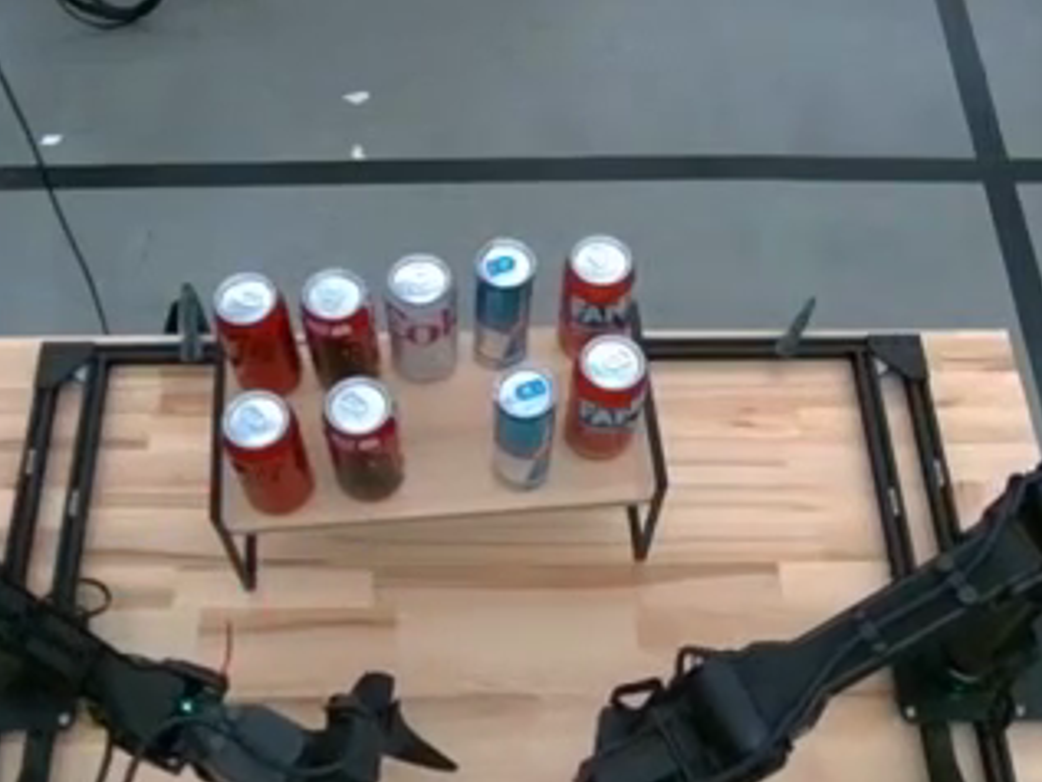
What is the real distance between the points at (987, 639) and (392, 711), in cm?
50.4
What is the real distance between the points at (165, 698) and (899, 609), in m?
0.525
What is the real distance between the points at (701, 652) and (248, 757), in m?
0.371
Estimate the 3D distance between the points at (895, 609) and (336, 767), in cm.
41.0
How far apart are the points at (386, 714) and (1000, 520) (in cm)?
49.4
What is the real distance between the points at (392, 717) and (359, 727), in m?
0.085
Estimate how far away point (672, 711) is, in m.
0.712
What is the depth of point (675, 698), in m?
0.723
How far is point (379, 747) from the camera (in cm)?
80.0
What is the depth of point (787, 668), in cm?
66.2
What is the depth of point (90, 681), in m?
0.752
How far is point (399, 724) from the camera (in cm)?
87.2
